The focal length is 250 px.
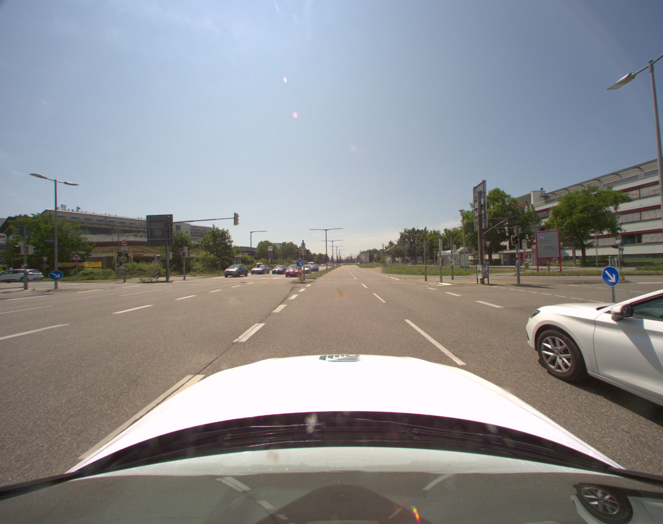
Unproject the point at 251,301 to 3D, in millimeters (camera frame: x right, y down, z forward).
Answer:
(-3490, 1674, 10184)

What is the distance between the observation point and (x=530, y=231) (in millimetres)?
48236

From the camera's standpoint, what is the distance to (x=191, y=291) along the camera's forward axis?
49.0 feet

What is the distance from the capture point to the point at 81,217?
70667 mm

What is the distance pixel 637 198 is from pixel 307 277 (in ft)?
158

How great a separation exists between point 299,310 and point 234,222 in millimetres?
19186

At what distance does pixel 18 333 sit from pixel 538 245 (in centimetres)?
3120

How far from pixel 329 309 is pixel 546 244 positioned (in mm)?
24112

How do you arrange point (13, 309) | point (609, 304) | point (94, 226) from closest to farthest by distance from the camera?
point (609, 304), point (13, 309), point (94, 226)

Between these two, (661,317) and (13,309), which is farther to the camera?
(13,309)

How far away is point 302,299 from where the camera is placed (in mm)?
10482

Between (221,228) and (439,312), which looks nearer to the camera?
(439,312)

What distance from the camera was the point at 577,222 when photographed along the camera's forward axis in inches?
1248

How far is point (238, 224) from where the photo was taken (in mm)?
24696

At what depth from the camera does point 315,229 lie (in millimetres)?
53960

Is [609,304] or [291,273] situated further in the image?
[291,273]

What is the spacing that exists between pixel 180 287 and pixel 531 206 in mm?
65695

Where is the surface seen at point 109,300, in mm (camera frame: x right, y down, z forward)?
(-10095, 1761, 11057)

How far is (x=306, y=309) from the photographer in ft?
27.3

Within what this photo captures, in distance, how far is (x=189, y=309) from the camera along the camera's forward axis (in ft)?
28.3

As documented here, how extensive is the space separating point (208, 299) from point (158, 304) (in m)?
1.81

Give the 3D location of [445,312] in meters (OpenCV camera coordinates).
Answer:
(3.31, 1.55, 7.50)

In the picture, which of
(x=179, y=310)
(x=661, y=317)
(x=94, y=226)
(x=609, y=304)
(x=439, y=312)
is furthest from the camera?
(x=94, y=226)
